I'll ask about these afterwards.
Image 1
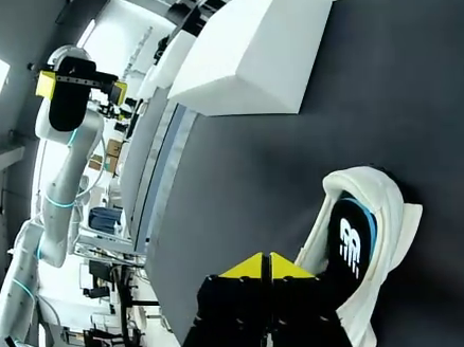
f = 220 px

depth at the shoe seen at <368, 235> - 0.5 feet
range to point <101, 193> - 13.0 feet
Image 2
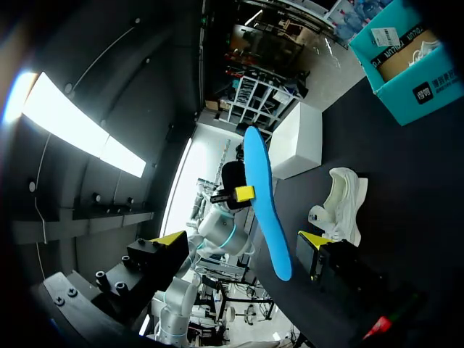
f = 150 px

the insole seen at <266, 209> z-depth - 0.7 feet
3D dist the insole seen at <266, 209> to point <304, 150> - 1.5 feet
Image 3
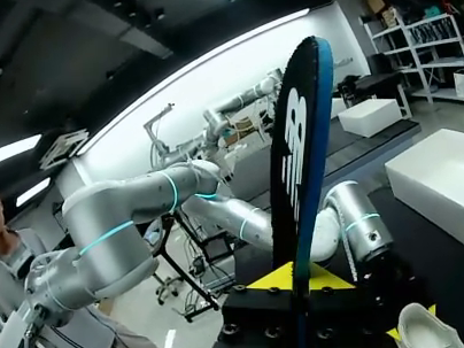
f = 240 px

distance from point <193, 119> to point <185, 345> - 12.9 feet
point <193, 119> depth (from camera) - 15.4 feet
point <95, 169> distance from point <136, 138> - 4.7 feet
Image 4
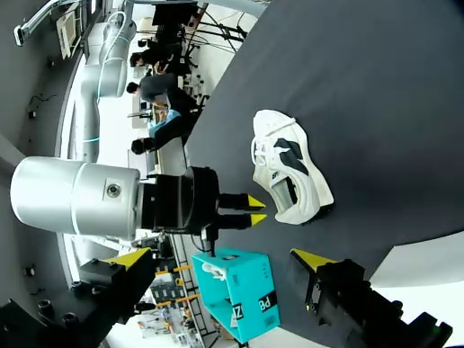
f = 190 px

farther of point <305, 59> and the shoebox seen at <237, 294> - The shoebox seen at <237, 294>
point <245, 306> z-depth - 1.5 feet
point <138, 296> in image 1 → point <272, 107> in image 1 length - 14.5 feet
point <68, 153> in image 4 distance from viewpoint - 8.5 feet
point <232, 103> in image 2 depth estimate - 13.1 feet
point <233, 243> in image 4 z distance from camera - 2.5 feet
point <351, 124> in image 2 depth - 1.5 feet
